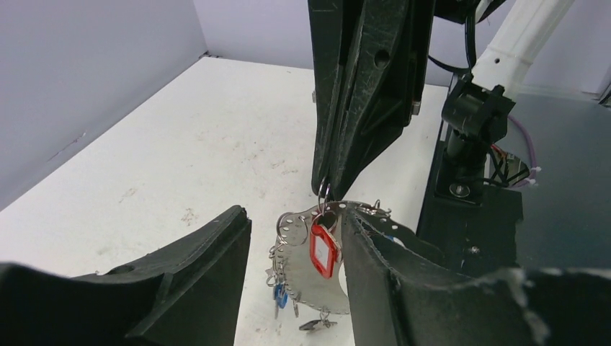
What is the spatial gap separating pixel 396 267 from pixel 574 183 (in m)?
0.583

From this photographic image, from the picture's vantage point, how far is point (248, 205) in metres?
0.524

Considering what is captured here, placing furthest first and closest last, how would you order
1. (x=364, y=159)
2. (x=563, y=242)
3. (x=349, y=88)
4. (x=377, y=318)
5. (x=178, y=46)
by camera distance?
(x=178, y=46) > (x=563, y=242) > (x=364, y=159) > (x=349, y=88) > (x=377, y=318)

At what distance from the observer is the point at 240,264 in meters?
0.126

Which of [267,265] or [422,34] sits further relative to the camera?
[267,265]

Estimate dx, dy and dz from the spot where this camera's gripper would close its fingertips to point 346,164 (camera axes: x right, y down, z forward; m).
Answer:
(0.029, -0.024, 0.023)

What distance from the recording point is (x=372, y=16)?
160mm

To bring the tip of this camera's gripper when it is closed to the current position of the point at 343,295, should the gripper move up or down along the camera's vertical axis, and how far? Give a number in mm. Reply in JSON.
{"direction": "down", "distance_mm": 73}

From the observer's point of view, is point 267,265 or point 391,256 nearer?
point 391,256

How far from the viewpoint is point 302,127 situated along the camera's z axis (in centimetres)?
65.8

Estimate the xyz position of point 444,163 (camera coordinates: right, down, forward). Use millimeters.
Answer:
(240, -23, 529)

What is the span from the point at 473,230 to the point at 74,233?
24.96 inches

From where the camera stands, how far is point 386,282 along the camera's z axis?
6.5cm

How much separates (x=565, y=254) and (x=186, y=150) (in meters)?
0.655

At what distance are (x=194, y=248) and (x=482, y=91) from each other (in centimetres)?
46.0

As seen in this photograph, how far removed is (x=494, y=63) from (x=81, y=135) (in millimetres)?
828

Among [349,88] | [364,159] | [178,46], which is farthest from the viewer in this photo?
[178,46]

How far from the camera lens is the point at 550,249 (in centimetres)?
41.9

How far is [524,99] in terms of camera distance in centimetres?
65.3

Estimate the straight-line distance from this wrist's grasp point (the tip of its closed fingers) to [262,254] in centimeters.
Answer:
32.6

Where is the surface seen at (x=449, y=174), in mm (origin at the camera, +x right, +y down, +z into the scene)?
(242, -5, 516)

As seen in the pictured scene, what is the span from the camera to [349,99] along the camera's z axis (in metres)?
0.175

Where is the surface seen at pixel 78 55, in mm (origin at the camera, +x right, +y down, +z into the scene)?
(-485, -262, 664)

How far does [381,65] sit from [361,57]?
1.2 centimetres

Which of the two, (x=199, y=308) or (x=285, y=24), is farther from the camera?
(x=285, y=24)

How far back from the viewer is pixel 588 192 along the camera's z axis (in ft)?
1.568

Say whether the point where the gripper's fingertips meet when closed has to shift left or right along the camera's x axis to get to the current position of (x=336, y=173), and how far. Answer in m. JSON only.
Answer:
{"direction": "right", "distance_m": 0.024}
